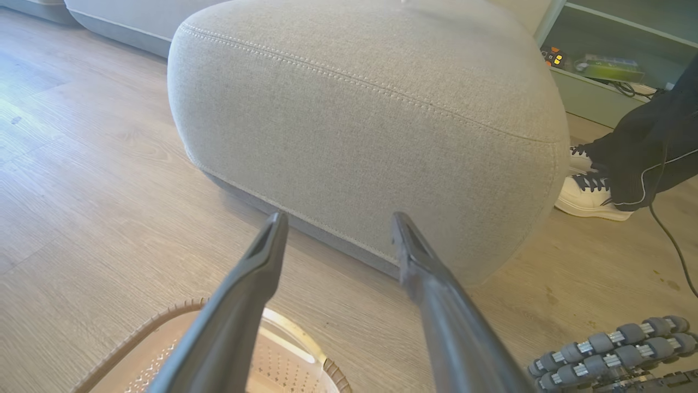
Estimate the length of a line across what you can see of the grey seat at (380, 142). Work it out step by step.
Physical size ≈ 53.5 cm
Opposite edges: (184, 142), (568, 142)
Size in pixels = 568 - 184 = 384 px
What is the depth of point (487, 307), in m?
0.484
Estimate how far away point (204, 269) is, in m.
0.455
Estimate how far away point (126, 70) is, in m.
0.912
